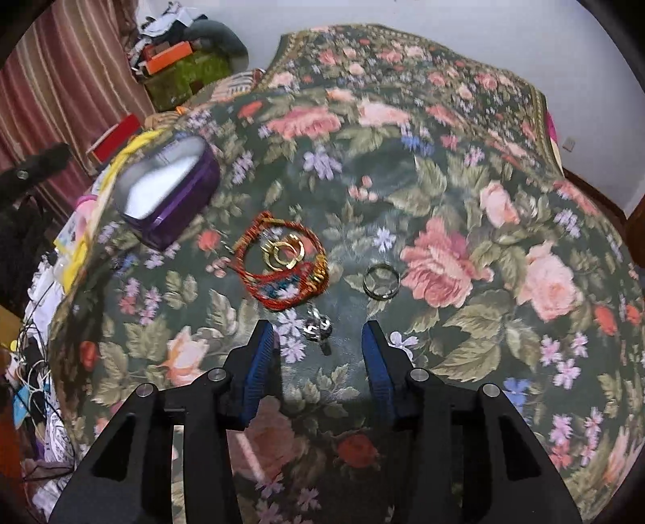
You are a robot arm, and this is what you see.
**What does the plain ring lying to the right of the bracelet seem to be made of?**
It seems to be made of metal.

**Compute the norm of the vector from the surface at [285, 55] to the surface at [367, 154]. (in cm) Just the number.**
53

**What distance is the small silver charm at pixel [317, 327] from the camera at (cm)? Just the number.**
13

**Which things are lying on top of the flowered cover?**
A beaded bracelet with rings inside it, a separate ring, a small shiny trinket and a purple container with something white in it are on the cover.

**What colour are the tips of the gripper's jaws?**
Dark blue

